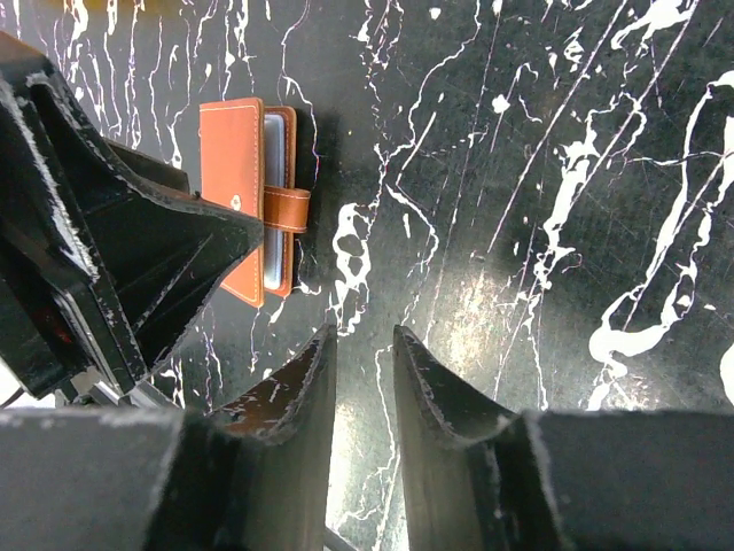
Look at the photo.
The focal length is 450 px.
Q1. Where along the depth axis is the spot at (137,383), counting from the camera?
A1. 143 mm

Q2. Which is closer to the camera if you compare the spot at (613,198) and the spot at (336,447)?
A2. The spot at (613,198)

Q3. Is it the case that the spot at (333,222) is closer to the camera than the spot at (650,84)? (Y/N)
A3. N

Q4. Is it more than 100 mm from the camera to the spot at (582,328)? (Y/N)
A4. Y

